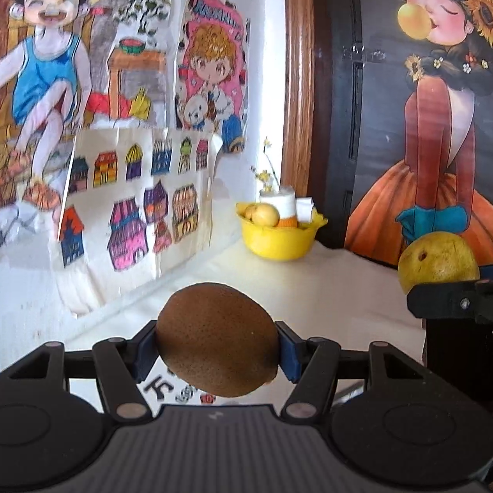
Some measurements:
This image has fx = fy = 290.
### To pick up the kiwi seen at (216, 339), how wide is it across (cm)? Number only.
6.0

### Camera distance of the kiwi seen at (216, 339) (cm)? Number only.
11.4

